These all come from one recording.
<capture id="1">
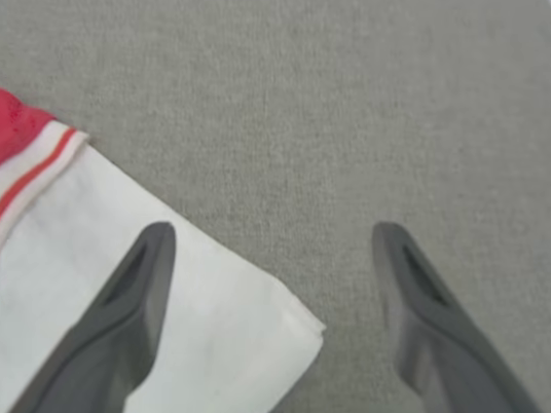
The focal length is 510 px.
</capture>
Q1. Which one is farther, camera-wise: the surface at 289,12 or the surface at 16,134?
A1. The surface at 289,12.

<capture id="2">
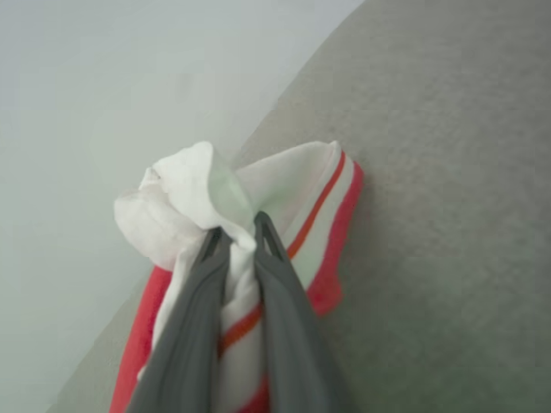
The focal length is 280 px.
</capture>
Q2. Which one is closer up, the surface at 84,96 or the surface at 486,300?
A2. The surface at 486,300.

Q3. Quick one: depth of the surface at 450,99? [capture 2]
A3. Approximately 16.1cm.

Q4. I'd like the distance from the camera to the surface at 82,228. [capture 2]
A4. Approximately 47.1cm.

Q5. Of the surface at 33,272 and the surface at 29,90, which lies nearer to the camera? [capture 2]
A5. The surface at 29,90.

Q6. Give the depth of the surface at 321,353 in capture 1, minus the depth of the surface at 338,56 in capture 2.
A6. -8.7cm.

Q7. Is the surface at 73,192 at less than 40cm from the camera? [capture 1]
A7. Yes.

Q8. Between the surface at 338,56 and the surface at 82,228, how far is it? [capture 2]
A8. Approximately 49.3cm.

